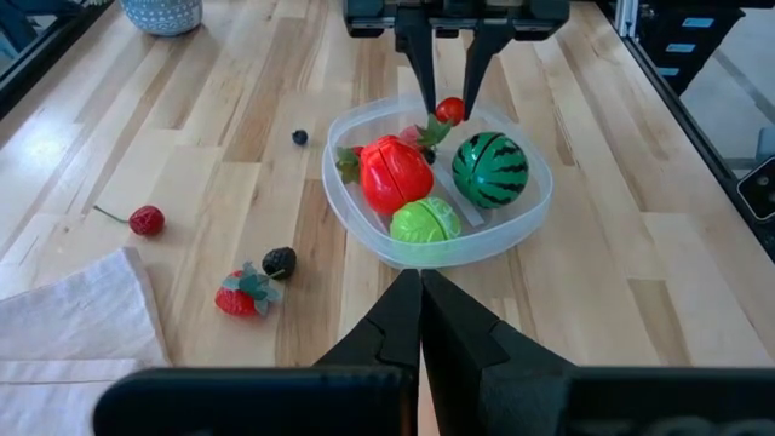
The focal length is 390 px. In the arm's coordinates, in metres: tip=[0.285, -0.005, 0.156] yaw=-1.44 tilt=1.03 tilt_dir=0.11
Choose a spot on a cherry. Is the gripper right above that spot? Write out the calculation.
Cherry: pixel (147, 218)
Spot straight below the gripper: (399, 426)
Offset right in the picture ≈ -0.203 m
Offset up in the picture ≈ 0.145 m
Picture right, in the arm's axes = (cos(yaw), sin(yaw)) = (cos(-1.44), sin(-1.44)) = (0.130, -0.991)
Picture up, in the arm's axes = (-sin(yaw), cos(yaw)) = (0.991, 0.130)
Move = offset right × picture right + offset up × picture up = -0.203 × (0.130, -0.991) + 0.145 × (0.991, 0.130) = (0.117, 0.220) m
Target = tip + move = (0.285, -0.005) + (0.117, 0.220) = (0.402, 0.215) m
Distance to move = √(0.117² + 0.220²) = 0.249 m
Lined up (within 0.02 m)? 0.249 ≥ 0.02, so no
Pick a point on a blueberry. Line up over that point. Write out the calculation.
Blueberry: pixel (298, 137)
Spot straight below the gripper: (399, 426)
Offset right in the picture ≈ -0.100 m
Offset up in the picture ≈ 0.259 m
Picture right, in the arm's axes = (cos(yaw), sin(yaw)) = (cos(-1.44), sin(-1.44)) = (0.130, -0.991)
Picture up, in the arm's axes = (-sin(yaw), cos(yaw)) = (0.991, 0.130)
Move = offset right × picture right + offset up × picture up = -0.100 × (0.130, -0.991) + 0.259 × (0.991, 0.130) = (0.244, 0.133) m
Target = tip + move = (0.285, -0.005) + (0.244, 0.133) = (0.529, 0.128) m
Distance to move = √(0.244² + 0.133²) = 0.278 m
Already lined up (within 0.02 m)? 0.278 ≥ 0.02, so no
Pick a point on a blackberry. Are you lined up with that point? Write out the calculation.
Blackberry: pixel (279, 262)
Spot straight below the gripper: (399, 426)
Offset right in the picture ≈ -0.091 m
Offset up in the picture ≈ 0.107 m
Picture right, in the arm's axes = (cos(yaw), sin(yaw)) = (cos(-1.44), sin(-1.44)) = (0.130, -0.991)
Picture up, in the arm's axes = (-sin(yaw), cos(yaw)) = (0.991, 0.130)
Move = offset right × picture right + offset up × picture up = -0.091 × (0.130, -0.991) + 0.107 × (0.991, 0.130) = (0.094, 0.104) m
Target = tip + move = (0.285, -0.005) + (0.094, 0.104) = (0.379, 0.099) m
Distance to move = √(0.094² + 0.104²) = 0.140 m
Lined up (within 0.02 m)? 0.140 ≥ 0.02, so no
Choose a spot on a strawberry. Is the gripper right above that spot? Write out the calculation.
Strawberry: pixel (242, 294)
Spot straight below the gripper: (399, 426)
Offset right in the picture ≈ -0.111 m
Offset up in the picture ≈ 0.078 m
Picture right, in the arm's axes = (cos(yaw), sin(yaw)) = (cos(-1.44), sin(-1.44)) = (0.130, -0.991)
Picture up, in the arm's axes = (-sin(yaw), cos(yaw)) = (0.991, 0.130)
Move = offset right × picture right + offset up × picture up = -0.111 × (0.130, -0.991) + 0.078 × (0.991, 0.130) = (0.063, 0.120) m
Target = tip + move = (0.285, -0.005) + (0.063, 0.120) = (0.348, 0.115) m
Distance to move = √(0.063² + 0.120²) = 0.136 m
Lined up (within 0.02 m)? 0.136 ≥ 0.02, so no
